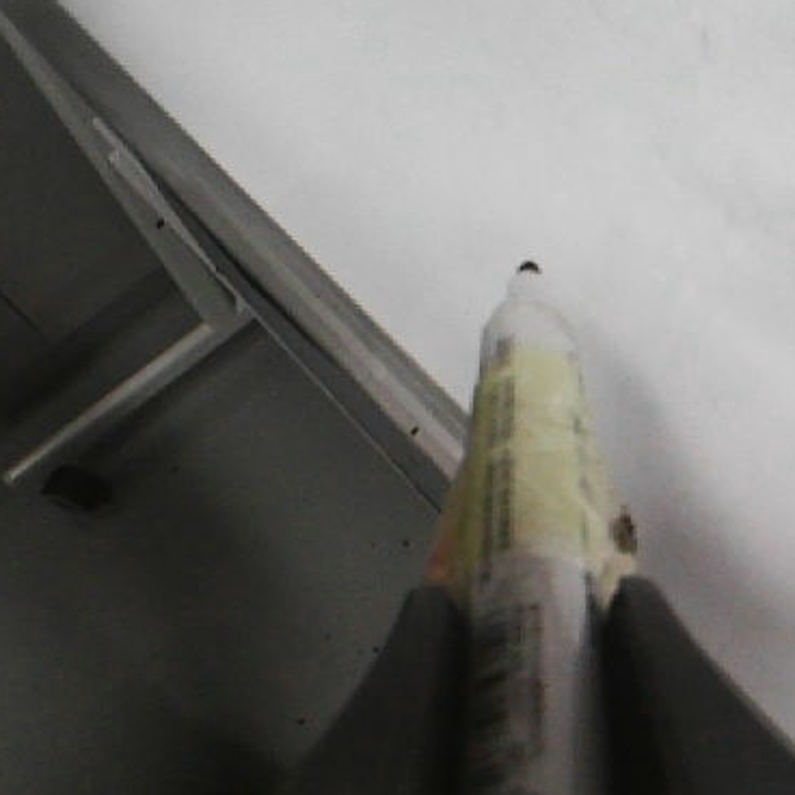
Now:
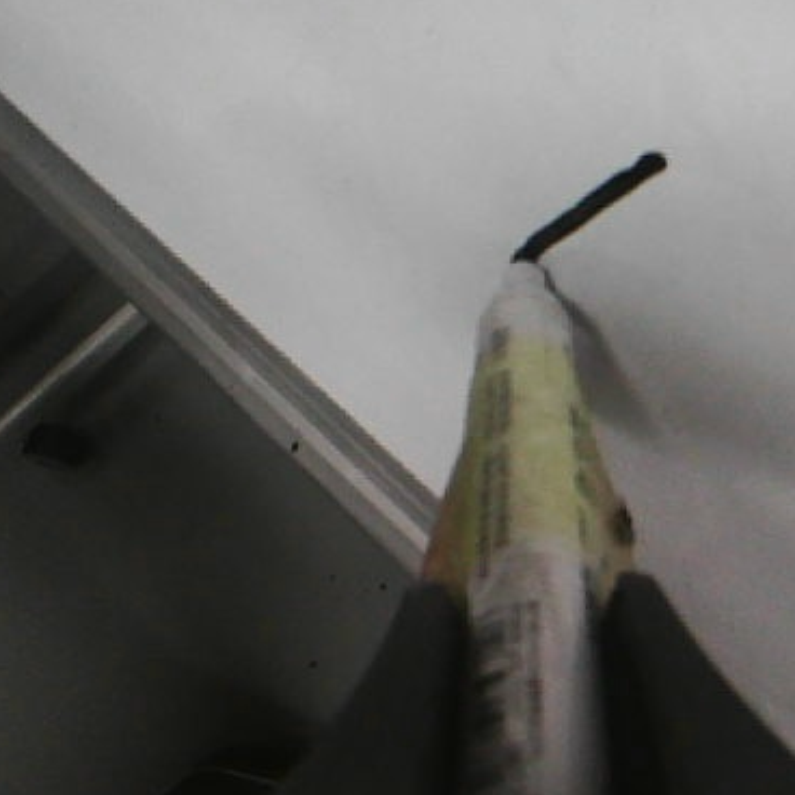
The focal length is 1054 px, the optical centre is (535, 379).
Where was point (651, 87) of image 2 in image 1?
[724, 169]
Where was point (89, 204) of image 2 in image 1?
[261, 234]
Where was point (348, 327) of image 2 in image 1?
[470, 335]
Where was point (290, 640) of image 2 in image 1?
[281, 695]
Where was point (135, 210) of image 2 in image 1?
[299, 241]
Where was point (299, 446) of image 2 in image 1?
[416, 427]
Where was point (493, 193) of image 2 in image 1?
[600, 237]
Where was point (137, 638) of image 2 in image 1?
[132, 681]
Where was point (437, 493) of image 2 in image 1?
hidden
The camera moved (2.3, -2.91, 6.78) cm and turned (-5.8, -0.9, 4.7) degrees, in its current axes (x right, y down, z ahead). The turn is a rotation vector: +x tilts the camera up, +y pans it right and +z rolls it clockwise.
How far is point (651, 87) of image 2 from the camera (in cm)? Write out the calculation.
Same point in image 1: (724, 169)
Lens distortion: small
With the camera's turn undone = (724, 169) rotated by (5.8, 0.9, -4.7) degrees = (724, 39)
Parallax in x = 724 − 651 = 73 px
Pixels from centre = 724 − 535 = 189 px
Depth = (focal length × move right − pixels from centre × move ahead) / parallax = (1054 × 2.3 − 189 × 6.78) / 73 = (2424.2 − 1281.42) / 73 = 1142.78 / 73 = 15.7 cm
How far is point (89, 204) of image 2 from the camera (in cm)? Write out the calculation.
Same point in image 1: (261, 234)
Lens distortion: small
With the camera's turn undone = (261, 234) rotated by (5.8, 0.9, -4.7) degrees = (258, 147)
Parallax in x = 258 − 89 = 169 px
Pixels from centre = 258 − 535 = -277 px
Depth = (focal length × move right − pixels from centre × move ahead) / parallax = (1054 × 2.3 − (-277) × 6.78) / 169 = (2424.2 − (-1878.06)) / 169 = 4302.26 / 169 = 25.5 cm
